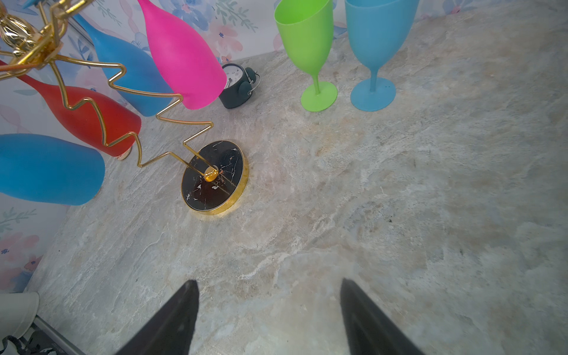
Q: Where is the dark alarm clock relative to my fingertips, in my own frame?
A. 5.6 centimeters right / 7.3 centimeters up / 43.7 centimeters forward
B. 5.6 centimeters right / 7.3 centimeters down / 43.7 centimeters forward
C. 5.6 centimeters left / 7.3 centimeters down / 43.7 centimeters forward
D. 5.6 centimeters left / 7.3 centimeters up / 43.7 centimeters forward
A: D. 5.6 centimeters left / 7.3 centimeters up / 43.7 centimeters forward
